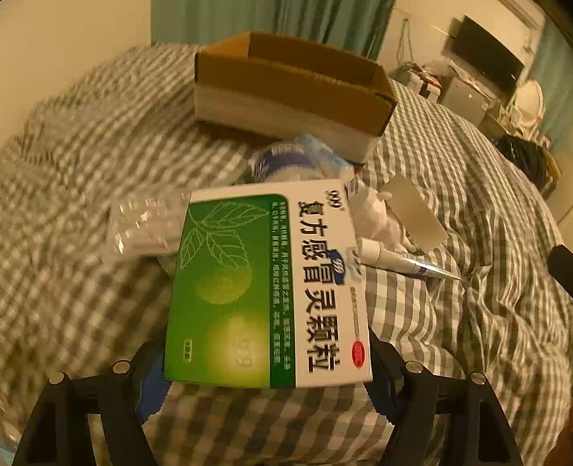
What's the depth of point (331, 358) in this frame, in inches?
Point (331, 358) sits about 2.8 inches away.
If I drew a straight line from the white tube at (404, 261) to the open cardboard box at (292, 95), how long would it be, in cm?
Estimated: 18.0 centimeters.
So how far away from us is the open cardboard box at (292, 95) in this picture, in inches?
Somewhere near 8.4 inches.
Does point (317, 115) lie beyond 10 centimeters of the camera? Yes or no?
Yes.
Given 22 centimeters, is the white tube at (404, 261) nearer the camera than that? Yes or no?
Yes.
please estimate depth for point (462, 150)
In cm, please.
Roughly 37.9 centimeters from the viewpoint.
